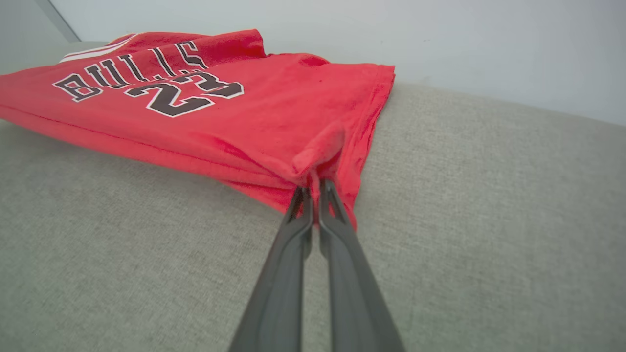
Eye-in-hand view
Operator: What's the z-distance of the spot at pixel (x=65, y=333) from the camera, in cm?
Robot: Approx. 13.1 centimetres
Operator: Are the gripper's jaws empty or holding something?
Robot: Holding some fabric
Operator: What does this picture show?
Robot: A gripper pinches the edge of a red Bulls jersey with the number 23, lying on a grey surface.
Operator: How far back from the lens is the garment @ (x=234, y=113), in cm?
Robot: Approx. 20.8 centimetres
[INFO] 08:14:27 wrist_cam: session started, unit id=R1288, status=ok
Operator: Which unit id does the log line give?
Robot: R1288
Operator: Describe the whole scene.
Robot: A red jersey printed with "BULLS" and the number 23 lies on a plain grey surface, with a pale area behind it. Two dark gripper fingers reach in from the bottom and pinch a corner of the fabric, lifting it into a small fold. The right side of the surface is bare.
